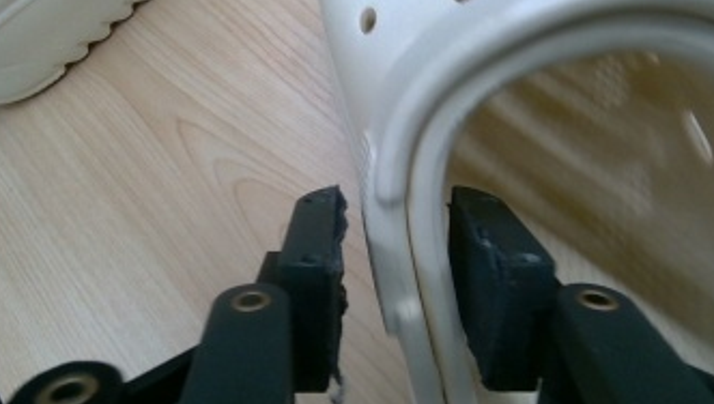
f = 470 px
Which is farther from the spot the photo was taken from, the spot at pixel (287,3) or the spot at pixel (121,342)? the spot at pixel (287,3)
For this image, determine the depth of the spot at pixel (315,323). 76 millimeters
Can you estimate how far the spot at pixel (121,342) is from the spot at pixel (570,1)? 187 millimeters
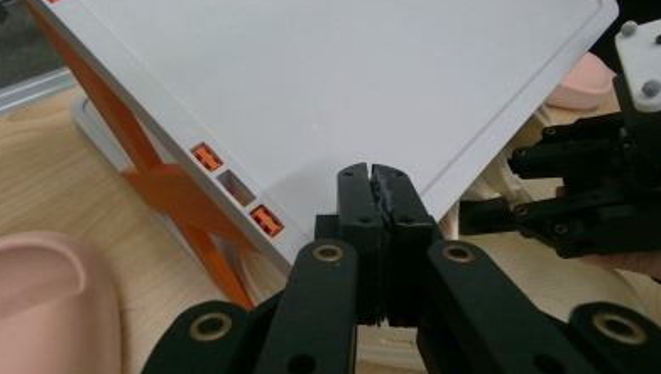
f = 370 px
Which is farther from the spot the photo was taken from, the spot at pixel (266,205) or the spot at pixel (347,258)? the spot at pixel (266,205)
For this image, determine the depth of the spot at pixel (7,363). 169 millimeters
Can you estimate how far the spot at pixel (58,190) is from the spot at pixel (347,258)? 279 millimeters
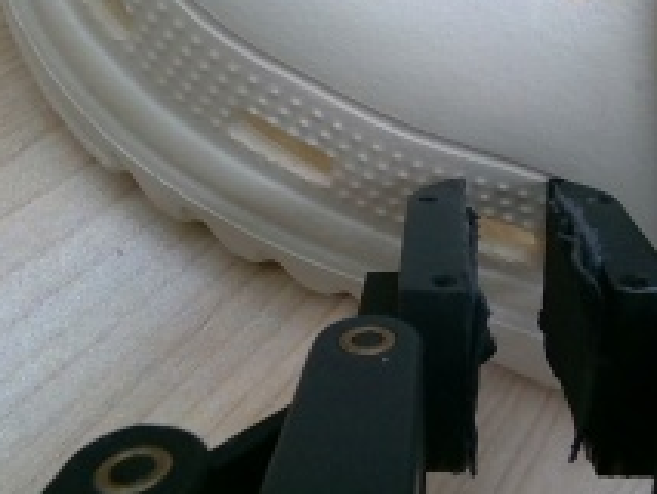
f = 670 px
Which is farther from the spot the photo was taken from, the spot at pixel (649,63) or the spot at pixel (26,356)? the spot at pixel (26,356)
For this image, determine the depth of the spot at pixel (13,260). 136 millimeters
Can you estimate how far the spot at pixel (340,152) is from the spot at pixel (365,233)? 15 millimeters
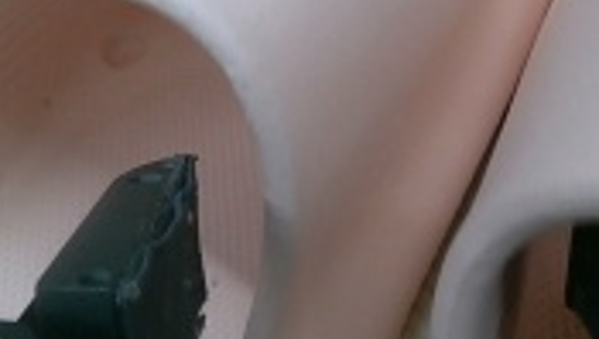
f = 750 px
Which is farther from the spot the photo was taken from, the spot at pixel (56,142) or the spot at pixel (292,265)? the spot at pixel (56,142)
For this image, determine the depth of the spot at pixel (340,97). 80 millimeters
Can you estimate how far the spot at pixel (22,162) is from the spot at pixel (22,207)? 10 millimeters
